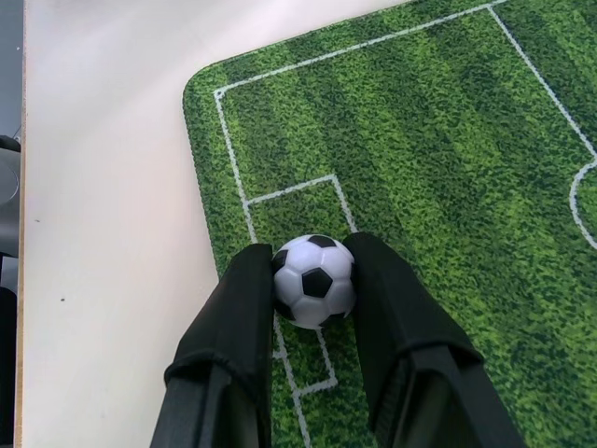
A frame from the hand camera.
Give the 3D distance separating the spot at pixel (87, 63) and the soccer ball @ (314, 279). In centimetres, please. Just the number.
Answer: 14.1
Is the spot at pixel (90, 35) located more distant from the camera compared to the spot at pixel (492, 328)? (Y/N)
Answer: Y
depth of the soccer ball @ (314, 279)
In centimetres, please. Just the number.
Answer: 8.2
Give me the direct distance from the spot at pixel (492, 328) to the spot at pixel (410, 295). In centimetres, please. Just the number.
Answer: 4.4
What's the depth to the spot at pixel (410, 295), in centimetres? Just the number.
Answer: 6.8
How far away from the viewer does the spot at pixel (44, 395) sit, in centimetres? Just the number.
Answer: 10.4
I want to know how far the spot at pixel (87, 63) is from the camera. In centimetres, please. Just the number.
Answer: 15.4
